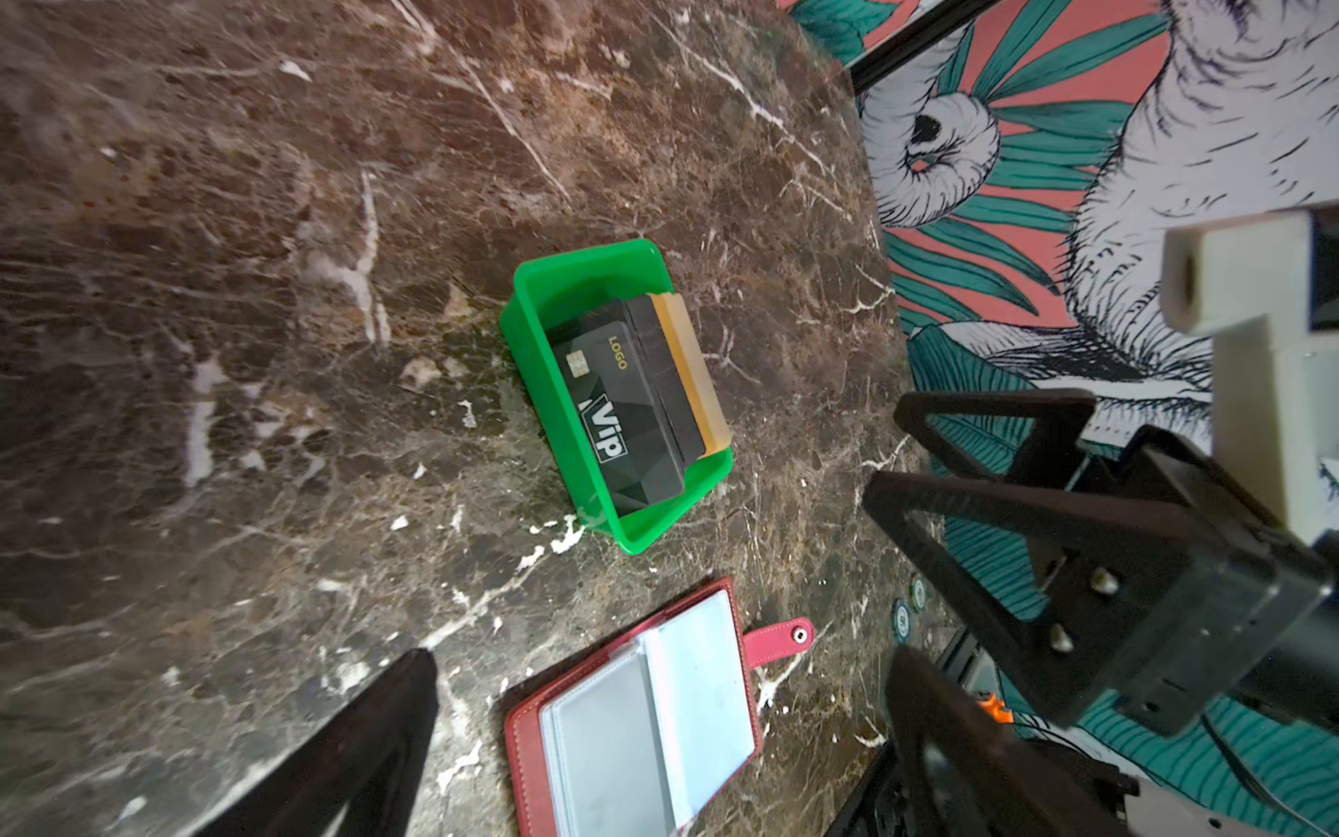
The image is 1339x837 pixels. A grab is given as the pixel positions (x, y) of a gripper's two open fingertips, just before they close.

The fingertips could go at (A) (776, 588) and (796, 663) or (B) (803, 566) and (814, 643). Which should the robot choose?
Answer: A

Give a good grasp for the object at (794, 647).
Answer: [[768, 605], [779, 670]]

